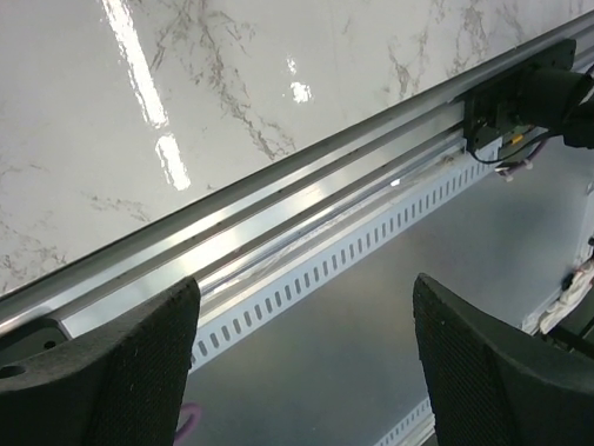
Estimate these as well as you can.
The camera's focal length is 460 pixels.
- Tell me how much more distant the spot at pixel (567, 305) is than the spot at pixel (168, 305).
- roughly 80.1 centimetres
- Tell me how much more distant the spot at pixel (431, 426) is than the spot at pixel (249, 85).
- roughly 44.7 centimetres
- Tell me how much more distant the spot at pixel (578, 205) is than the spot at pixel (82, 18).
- roughly 53.3 centimetres
